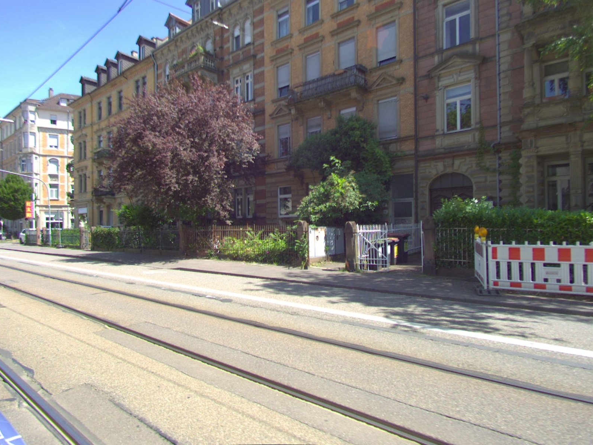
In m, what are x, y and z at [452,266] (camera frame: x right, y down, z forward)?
(4.17, 1.14, 10.18)

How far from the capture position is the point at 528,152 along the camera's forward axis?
1266 centimetres

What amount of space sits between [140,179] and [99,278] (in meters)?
9.57

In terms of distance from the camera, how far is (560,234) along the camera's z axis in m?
8.86

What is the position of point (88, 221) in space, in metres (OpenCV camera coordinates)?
(-22.64, -0.10, 39.01)

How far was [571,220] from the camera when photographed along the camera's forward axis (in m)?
8.72

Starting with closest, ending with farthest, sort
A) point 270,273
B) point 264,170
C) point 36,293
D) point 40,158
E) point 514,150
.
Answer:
point 36,293, point 270,273, point 514,150, point 264,170, point 40,158

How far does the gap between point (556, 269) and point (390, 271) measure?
14.4 ft

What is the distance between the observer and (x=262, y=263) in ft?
46.8

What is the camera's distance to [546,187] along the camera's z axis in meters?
14.1

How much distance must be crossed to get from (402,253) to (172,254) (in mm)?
11280

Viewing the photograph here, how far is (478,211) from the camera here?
32.9 feet

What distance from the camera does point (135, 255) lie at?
65.8ft

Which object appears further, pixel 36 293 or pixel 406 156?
pixel 406 156

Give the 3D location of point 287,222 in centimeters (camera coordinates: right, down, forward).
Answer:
(-51, -1, 1971)

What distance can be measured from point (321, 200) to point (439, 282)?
709 cm

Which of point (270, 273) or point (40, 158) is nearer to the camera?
point (270, 273)

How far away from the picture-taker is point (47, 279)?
1101 centimetres

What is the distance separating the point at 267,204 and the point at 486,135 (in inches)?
480

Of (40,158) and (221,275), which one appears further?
(40,158)

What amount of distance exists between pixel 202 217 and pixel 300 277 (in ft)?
28.6

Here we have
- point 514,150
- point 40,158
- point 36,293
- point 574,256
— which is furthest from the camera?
point 40,158

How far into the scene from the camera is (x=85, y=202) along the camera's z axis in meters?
39.5
